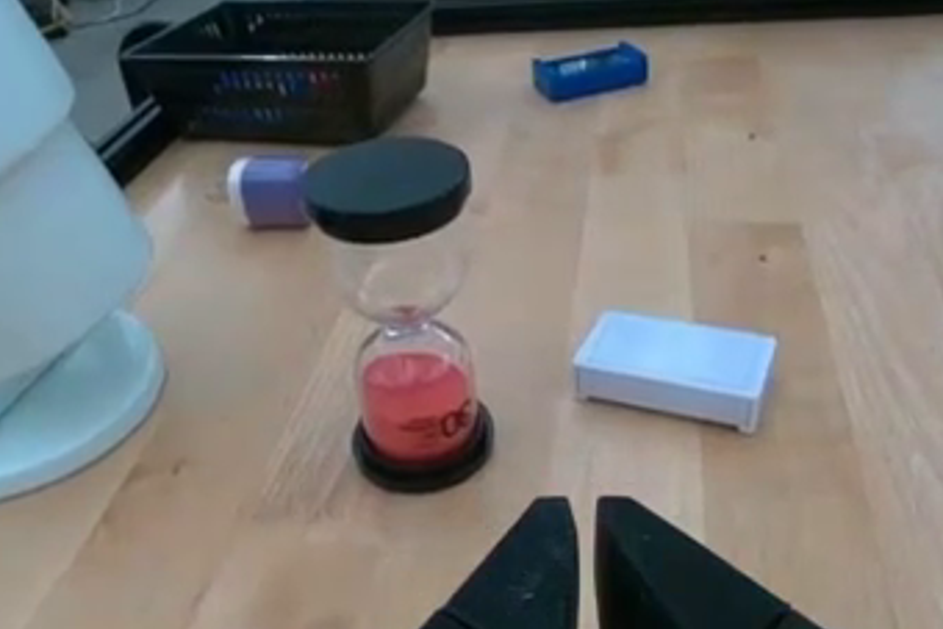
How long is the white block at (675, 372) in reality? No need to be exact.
approximately 6 centimeters

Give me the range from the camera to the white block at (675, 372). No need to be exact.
approximately 29 centimeters

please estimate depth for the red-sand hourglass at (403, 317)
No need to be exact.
approximately 25 centimeters

